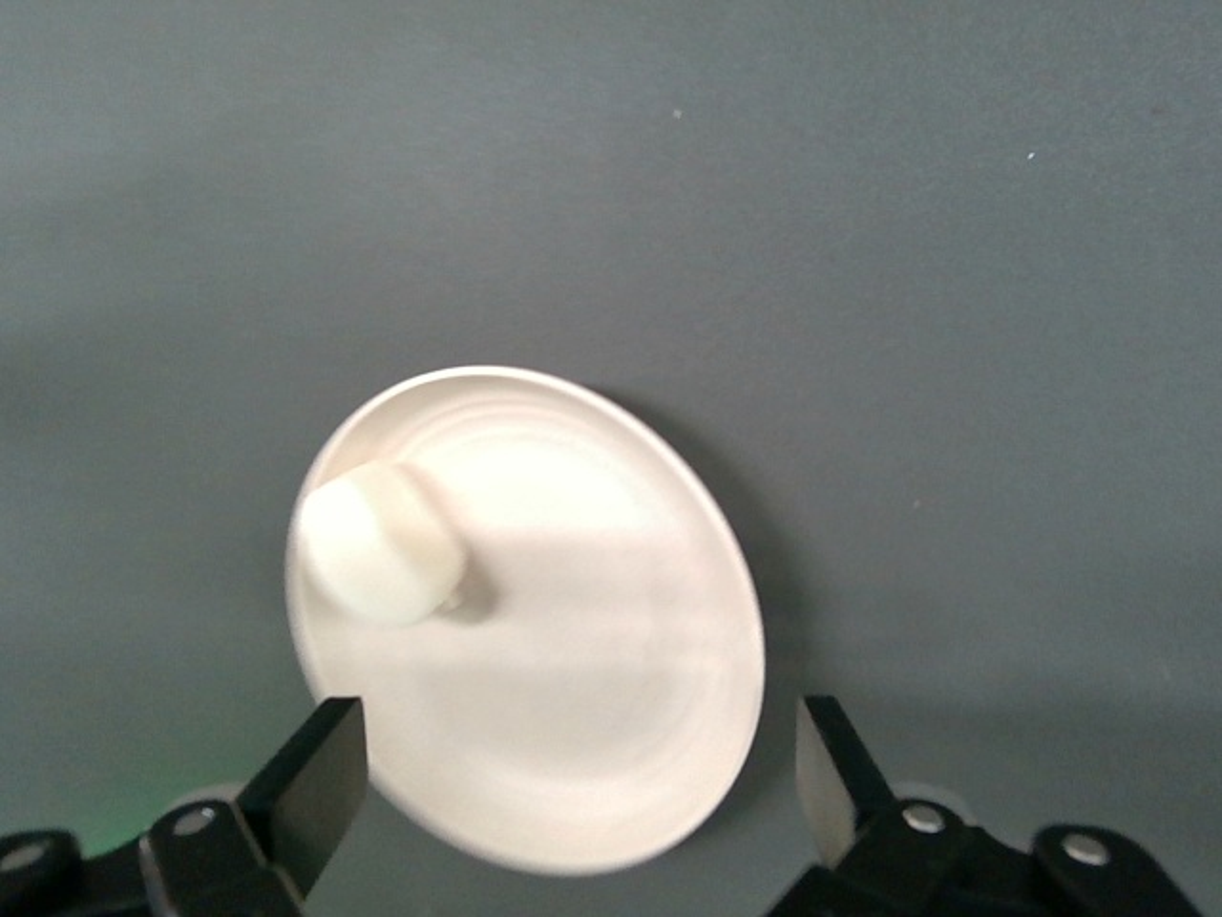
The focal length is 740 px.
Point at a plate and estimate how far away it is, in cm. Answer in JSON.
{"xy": [562, 721], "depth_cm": 29.2}
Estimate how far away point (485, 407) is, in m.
0.274
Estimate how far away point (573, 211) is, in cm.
26.4
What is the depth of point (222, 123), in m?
0.306
